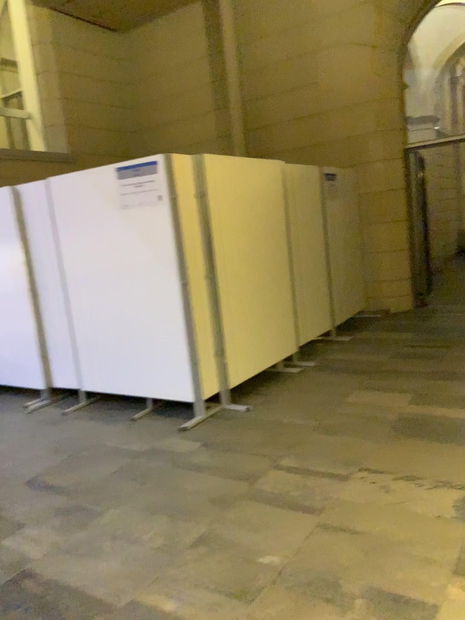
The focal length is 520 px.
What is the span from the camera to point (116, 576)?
2.12 meters

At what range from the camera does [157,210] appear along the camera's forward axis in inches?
142

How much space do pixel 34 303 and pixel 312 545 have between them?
328cm

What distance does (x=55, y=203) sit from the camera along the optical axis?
4.14 m

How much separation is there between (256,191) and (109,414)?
2242 millimetres

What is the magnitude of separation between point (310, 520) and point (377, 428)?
1.10 metres

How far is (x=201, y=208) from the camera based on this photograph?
390 centimetres

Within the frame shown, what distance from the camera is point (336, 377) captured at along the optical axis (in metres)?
4.43

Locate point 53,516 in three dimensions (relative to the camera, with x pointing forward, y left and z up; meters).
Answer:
(2.67, 0.92, -1.10)

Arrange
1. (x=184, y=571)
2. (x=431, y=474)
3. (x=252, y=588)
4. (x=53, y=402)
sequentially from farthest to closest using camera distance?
1. (x=53, y=402)
2. (x=431, y=474)
3. (x=184, y=571)
4. (x=252, y=588)

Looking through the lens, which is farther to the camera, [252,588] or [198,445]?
[198,445]

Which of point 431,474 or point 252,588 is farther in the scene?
point 431,474

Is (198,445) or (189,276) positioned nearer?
(198,445)

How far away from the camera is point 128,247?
3807 mm

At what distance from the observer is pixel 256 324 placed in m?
4.51

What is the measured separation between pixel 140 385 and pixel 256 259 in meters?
1.47

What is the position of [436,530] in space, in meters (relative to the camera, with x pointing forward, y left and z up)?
(2.19, -0.87, -0.97)

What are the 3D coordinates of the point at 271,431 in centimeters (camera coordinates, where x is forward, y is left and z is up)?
(345, -27, -85)

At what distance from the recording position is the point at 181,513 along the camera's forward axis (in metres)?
2.55

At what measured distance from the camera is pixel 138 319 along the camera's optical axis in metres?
3.90

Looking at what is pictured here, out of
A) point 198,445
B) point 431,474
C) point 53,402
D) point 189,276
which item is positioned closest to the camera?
point 431,474

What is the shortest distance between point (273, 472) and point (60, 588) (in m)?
1.23

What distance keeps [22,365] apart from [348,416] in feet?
9.70
